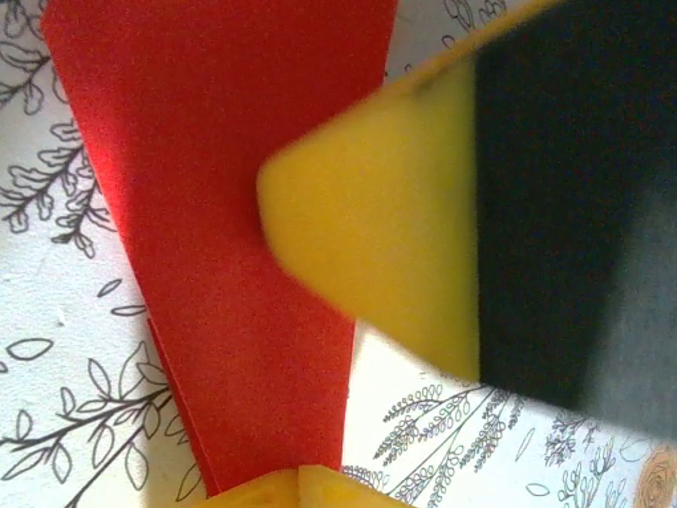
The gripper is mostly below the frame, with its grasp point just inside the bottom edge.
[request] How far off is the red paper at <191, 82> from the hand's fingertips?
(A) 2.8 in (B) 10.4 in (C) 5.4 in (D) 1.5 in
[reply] (A)
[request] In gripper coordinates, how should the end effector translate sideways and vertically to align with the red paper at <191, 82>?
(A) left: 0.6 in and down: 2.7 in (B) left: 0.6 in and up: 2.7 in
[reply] (B)
